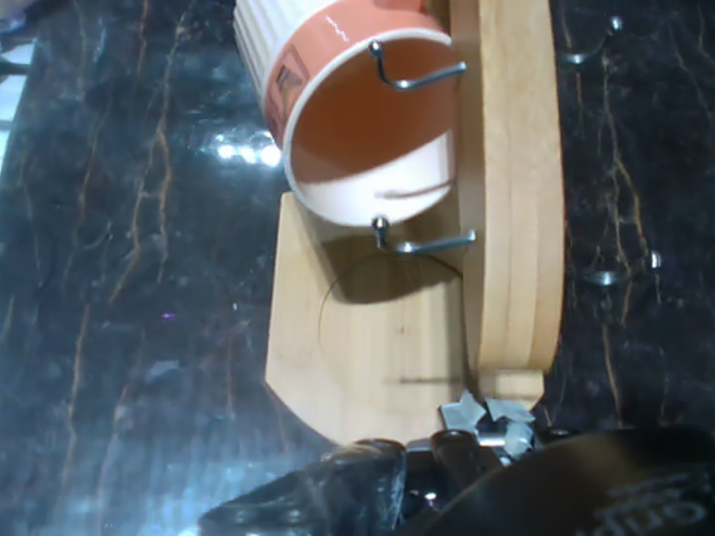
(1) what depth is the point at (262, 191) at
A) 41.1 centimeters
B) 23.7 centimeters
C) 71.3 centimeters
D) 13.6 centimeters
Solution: A
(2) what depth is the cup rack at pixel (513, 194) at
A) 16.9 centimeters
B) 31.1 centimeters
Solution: A
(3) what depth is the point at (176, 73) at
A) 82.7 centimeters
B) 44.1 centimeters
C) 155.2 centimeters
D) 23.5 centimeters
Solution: B
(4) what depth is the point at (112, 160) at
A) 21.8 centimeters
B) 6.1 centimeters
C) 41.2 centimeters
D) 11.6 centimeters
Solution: C
